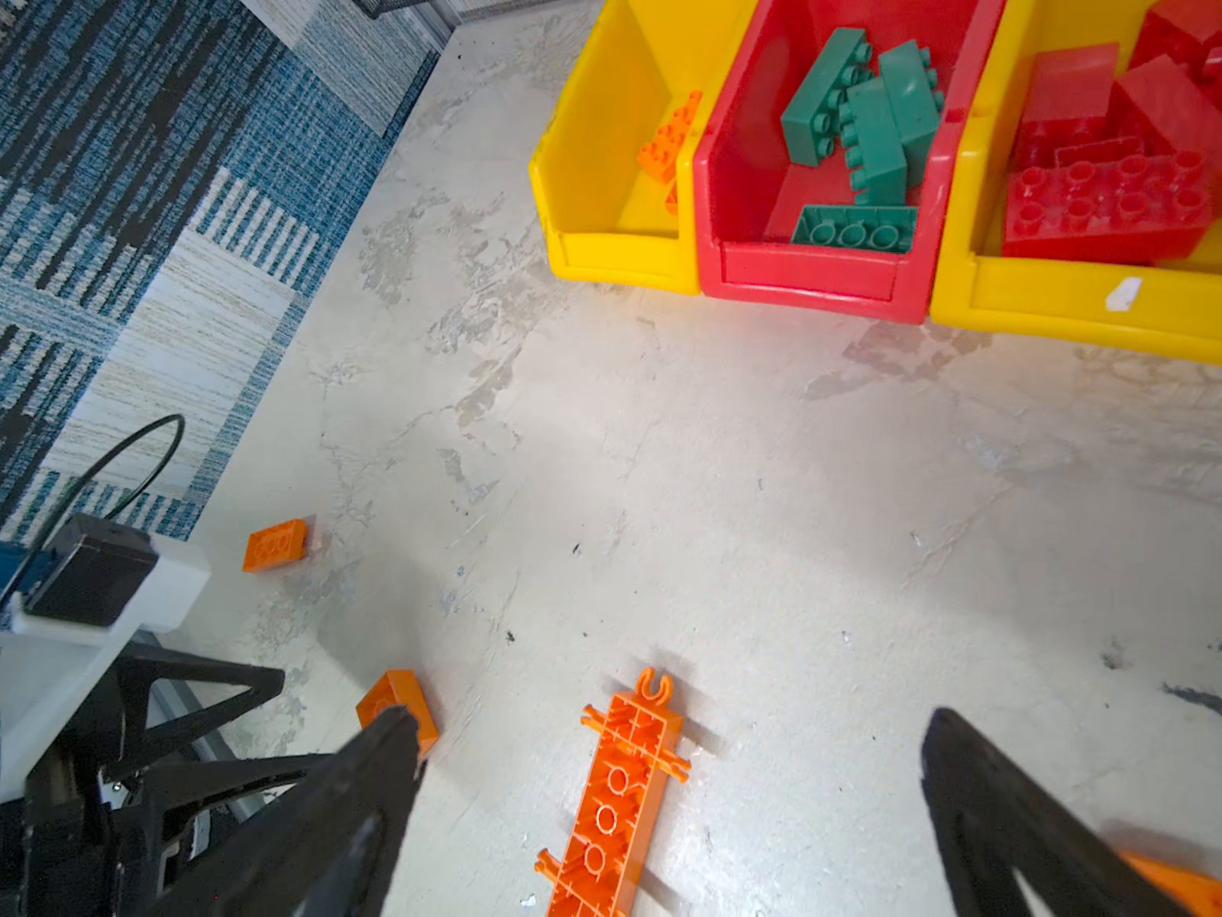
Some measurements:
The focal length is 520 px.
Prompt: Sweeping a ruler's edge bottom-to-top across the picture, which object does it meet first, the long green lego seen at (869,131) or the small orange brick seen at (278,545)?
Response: The small orange brick.

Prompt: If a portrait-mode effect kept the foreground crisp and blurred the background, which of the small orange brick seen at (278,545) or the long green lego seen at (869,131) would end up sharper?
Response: The long green lego.

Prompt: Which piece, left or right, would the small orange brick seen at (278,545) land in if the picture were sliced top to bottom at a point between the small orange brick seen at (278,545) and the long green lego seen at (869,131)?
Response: Left.

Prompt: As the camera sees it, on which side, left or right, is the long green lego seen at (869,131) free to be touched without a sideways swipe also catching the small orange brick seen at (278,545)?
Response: Right.

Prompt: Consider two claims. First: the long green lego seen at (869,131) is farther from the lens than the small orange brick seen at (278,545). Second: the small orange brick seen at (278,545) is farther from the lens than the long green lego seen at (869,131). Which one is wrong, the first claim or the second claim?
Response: The first claim.

